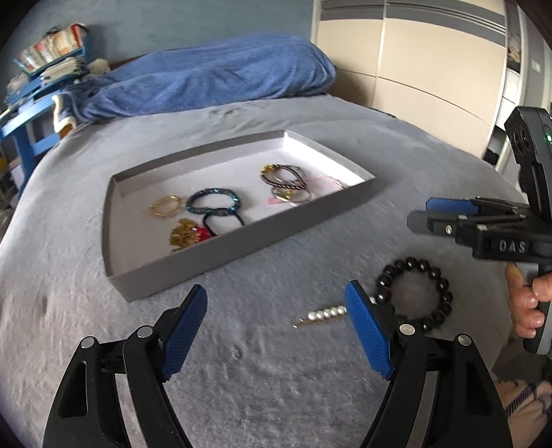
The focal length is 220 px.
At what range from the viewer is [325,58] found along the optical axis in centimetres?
90.9

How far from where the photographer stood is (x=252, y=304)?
0.506 ft

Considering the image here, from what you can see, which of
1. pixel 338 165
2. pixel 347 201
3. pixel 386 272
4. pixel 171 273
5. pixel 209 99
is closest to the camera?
pixel 171 273

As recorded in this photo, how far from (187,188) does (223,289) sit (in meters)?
0.16

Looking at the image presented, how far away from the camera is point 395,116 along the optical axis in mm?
1157

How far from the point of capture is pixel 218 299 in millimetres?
156

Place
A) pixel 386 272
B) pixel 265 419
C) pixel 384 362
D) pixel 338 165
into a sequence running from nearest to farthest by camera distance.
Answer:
1. pixel 384 362
2. pixel 265 419
3. pixel 386 272
4. pixel 338 165

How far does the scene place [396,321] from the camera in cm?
7.4

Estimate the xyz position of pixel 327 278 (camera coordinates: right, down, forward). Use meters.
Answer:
(0.042, 0.045, 0.175)

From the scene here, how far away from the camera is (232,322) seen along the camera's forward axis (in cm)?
14.2

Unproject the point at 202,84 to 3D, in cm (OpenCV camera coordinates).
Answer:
(-31.5, -60.5, 77.8)

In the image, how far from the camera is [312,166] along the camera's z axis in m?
0.33

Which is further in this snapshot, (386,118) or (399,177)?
(386,118)

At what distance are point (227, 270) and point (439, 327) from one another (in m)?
0.19

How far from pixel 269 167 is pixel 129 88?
0.89 metres

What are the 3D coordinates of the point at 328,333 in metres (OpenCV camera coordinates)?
(0.037, 0.076, 0.137)

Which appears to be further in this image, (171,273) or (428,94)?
(428,94)

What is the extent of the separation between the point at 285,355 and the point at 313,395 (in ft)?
0.11

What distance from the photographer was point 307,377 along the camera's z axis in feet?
0.37

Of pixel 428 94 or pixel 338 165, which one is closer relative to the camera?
pixel 338 165

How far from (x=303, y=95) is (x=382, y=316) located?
1113mm

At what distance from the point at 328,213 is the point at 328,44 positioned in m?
2.04

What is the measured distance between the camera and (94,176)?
0.31 meters
